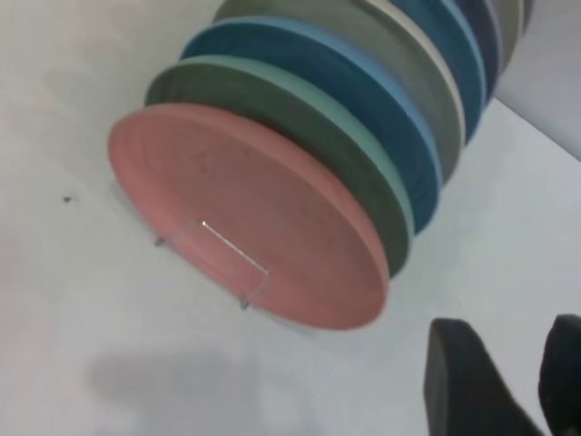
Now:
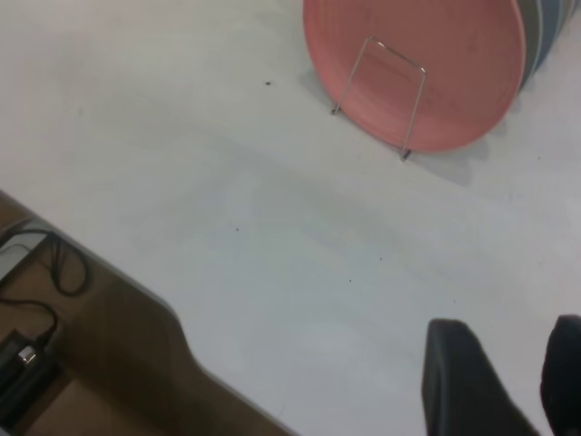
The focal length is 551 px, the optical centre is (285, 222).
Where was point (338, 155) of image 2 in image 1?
[163, 308]
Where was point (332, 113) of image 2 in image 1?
[157, 244]
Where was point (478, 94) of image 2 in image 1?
[331, 284]
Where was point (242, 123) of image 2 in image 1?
[31, 268]
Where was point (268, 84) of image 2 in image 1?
[67, 200]
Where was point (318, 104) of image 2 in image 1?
[139, 229]
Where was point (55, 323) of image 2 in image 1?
out of view
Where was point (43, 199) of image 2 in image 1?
out of view
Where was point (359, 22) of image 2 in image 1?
[189, 171]
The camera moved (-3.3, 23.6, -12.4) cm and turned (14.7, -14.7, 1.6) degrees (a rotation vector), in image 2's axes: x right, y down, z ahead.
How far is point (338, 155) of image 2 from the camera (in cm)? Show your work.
Same point in image 1: (163, 308)
Lens distortion: small
Corrected for the turn = (163, 308) rotated by (-14.7, 14.7, -1.6) degrees = (308, 461)
Shift in y = 461 - 155 = 306 px
Pixels from centre = 461 - 222 = 239 px
Depth = (focal length * move down - pixels from centre * move ahead) / shift = (551 * 23.6 - 239 * (-12.4)) / 306 = (13003.6 - (-2963.6)) / 306 = 15967.2 / 306 = 52.2 cm
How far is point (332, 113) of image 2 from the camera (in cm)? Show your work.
Same point in image 1: (157, 244)
Lens distortion: small
Corrected for the turn = (157, 244) rotated by (-14.7, 14.7, -1.6) degrees = (302, 390)
Shift in y = 390 - 113 = 277 px
Pixels from centre = 390 - 222 = 168 px
Depth = (focal length * move down - pixels from centre * move ahead) / shift = (551 * 23.6 - 168 * (-12.4)) / 277 = (13003.6 - (-2083.2)) / 277 = 15086.8 / 277 = 54.5 cm
